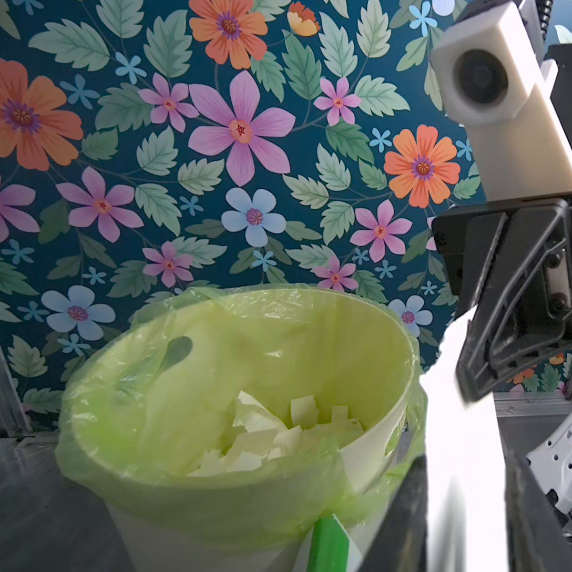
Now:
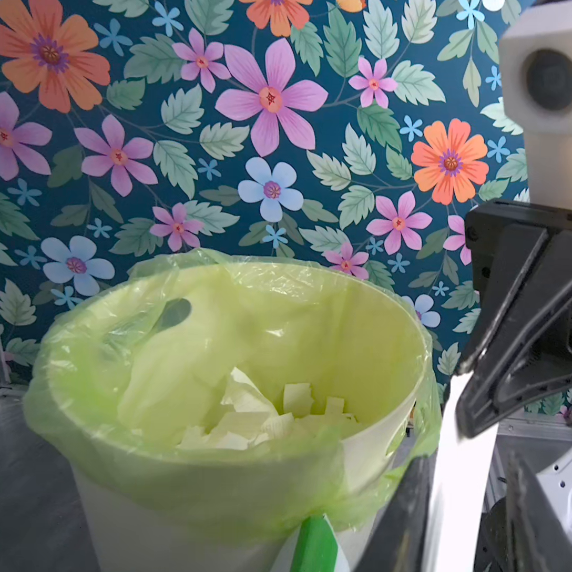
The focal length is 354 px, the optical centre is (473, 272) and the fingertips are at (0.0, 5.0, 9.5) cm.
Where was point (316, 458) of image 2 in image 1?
[319, 468]
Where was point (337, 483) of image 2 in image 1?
[342, 486]
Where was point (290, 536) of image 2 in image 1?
[306, 537]
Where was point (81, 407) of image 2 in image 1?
[106, 452]
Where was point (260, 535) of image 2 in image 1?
[279, 540]
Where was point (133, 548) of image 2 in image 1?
[170, 565]
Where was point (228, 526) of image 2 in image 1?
[250, 536]
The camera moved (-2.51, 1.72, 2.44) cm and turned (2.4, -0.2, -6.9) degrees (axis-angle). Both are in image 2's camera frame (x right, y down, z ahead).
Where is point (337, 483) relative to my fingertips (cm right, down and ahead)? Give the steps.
Match in image 1: (342, 486)
Lens distortion: small, but non-square pixels can throw off triangulation
Depth ≈ 22.7 cm
Right of the camera ≈ -8.7 cm
Down from the camera ≈ 12.7 cm
From the fingertips = (right, down, depth) - fingertips = (-8.7, 12.7, 22.7) - (0.0, 5.0, 9.5) = (-8.7, 7.7, 13.2) cm
Between the fingers? no
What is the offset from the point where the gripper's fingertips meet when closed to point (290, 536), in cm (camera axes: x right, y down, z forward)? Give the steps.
Match in image 1: (306, 537)
Lens distortion: small, but non-square pixels can throw off triangulation
Depth ≈ 22.0 cm
Right of the camera ≈ -11.4 cm
Down from the camera ≈ 15.4 cm
From the fingertips = (right, down, depth) - fingertips = (-11.4, 15.4, 22.0) - (0.0, 5.0, 9.5) = (-11.4, 10.4, 12.5) cm
Between the fingers? no
